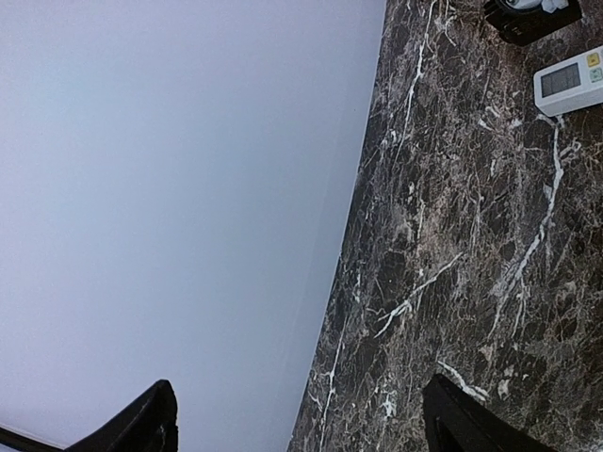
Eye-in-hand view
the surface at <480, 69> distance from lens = 279 millimeters
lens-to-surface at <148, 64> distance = 477 millimeters
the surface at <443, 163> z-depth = 329 millimeters
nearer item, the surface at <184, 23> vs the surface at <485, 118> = The surface at <485, 118>
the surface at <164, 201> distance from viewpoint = 509 millimeters
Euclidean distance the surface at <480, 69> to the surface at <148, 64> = 510 millimeters
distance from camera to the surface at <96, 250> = 486 millimeters
